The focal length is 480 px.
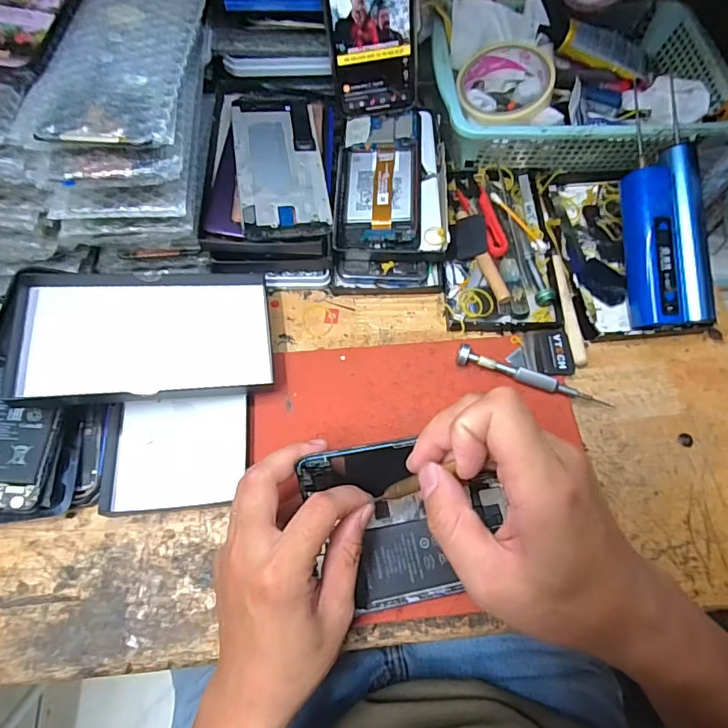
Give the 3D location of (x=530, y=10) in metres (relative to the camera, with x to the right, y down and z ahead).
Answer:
(0.159, -0.337, 0.458)

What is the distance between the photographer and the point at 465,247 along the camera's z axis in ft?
1.437

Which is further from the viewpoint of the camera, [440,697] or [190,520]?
[440,697]

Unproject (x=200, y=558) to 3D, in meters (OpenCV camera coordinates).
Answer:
(-0.115, 0.136, 0.336)

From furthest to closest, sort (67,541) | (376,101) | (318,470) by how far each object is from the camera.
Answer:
(376,101), (67,541), (318,470)

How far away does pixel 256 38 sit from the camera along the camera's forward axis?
1.379ft

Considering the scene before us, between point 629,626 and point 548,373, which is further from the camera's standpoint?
point 548,373

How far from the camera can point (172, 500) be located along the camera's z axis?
1.161ft

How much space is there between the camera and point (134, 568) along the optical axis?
330 millimetres

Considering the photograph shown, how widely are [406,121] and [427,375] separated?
0.248 metres

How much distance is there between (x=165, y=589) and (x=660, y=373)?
415 millimetres

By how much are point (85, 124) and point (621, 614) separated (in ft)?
1.265

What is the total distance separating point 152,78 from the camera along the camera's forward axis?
0.308 meters

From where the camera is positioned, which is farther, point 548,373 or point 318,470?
point 548,373

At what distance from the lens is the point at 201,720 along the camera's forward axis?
0.276 metres

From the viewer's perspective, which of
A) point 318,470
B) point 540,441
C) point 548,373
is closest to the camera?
point 540,441

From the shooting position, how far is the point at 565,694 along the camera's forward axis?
0.437 meters

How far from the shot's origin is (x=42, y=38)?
12.18 inches

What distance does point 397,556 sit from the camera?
32.6 centimetres

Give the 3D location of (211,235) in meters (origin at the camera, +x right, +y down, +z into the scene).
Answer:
(-0.121, -0.102, 0.379)

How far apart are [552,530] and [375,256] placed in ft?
0.941

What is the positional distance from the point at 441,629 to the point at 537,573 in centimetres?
14.5

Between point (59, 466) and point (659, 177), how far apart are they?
50.8 centimetres
